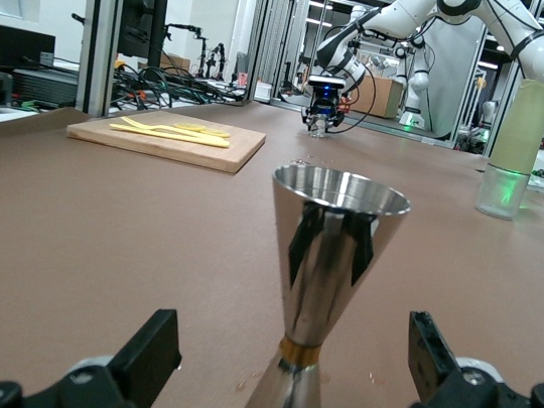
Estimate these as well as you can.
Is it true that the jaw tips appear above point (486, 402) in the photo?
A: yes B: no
A: yes
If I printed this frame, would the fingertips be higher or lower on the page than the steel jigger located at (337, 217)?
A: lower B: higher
A: lower
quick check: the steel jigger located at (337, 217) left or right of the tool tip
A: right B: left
A: right
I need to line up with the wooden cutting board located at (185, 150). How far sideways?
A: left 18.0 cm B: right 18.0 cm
A: left 18.0 cm
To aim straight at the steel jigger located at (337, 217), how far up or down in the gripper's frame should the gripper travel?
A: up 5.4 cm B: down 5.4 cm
A: up 5.4 cm
